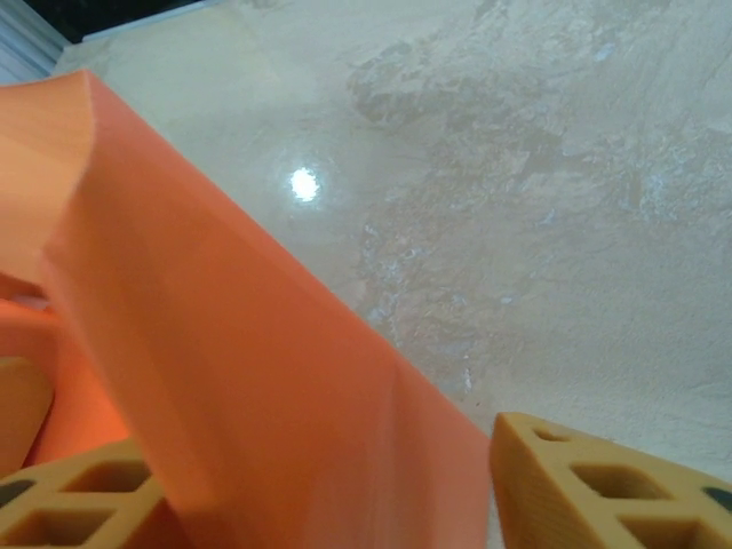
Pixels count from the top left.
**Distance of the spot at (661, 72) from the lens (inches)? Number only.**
10.0

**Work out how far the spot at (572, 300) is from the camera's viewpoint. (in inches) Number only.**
8.9

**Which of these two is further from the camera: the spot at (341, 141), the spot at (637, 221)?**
spot at (341, 141)

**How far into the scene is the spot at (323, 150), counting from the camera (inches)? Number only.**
13.1

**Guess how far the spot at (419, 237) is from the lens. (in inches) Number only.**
10.8

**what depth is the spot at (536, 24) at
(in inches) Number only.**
11.9

